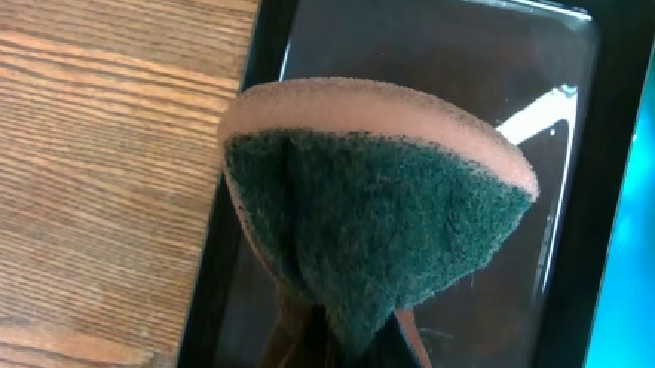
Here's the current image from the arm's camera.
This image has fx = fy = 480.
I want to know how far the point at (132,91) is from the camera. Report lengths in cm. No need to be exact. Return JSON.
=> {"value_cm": 28}
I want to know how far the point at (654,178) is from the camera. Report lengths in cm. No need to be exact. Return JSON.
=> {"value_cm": 25}
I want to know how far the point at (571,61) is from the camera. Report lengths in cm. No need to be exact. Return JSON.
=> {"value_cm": 26}
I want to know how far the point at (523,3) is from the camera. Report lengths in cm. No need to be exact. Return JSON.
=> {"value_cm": 26}
